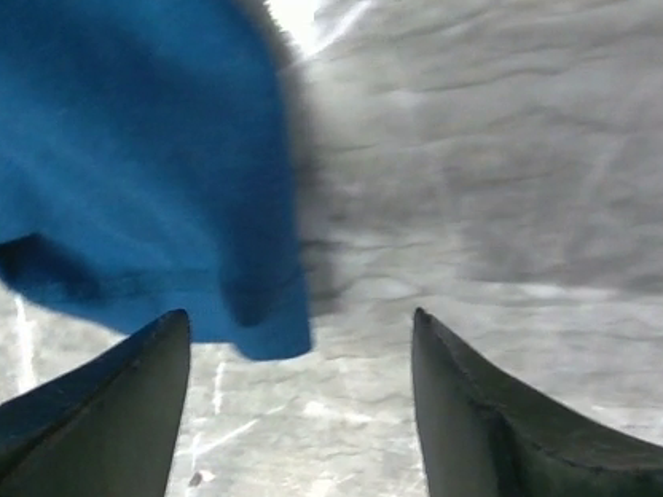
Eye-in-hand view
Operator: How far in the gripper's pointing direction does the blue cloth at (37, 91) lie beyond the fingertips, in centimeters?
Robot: 3.7 centimeters
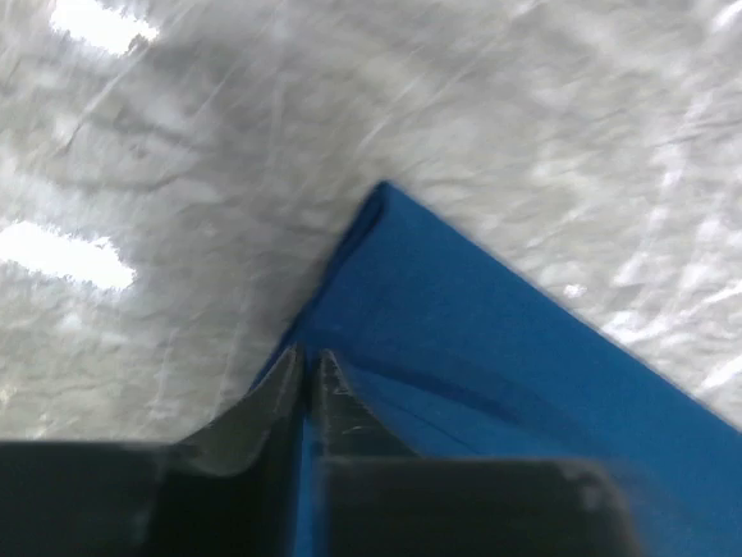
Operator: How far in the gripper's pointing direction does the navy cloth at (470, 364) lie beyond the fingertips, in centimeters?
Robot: 3.8 centimeters
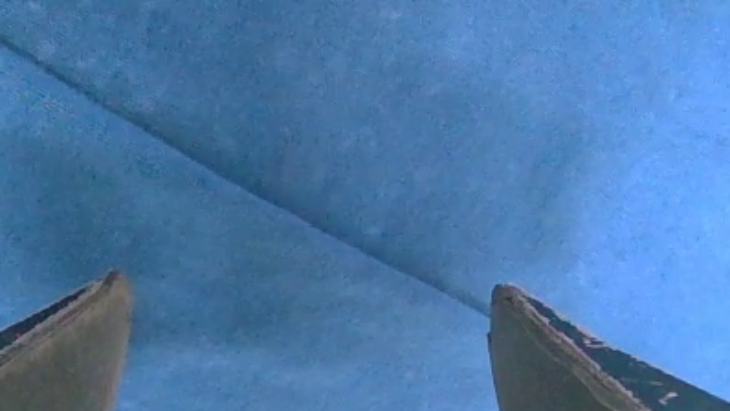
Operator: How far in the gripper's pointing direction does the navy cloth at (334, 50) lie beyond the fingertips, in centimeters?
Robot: 4.2 centimeters
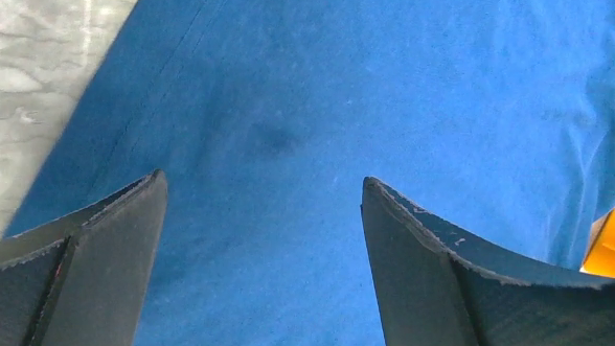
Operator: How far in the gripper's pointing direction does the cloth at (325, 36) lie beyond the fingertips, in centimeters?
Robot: 7.6 centimeters
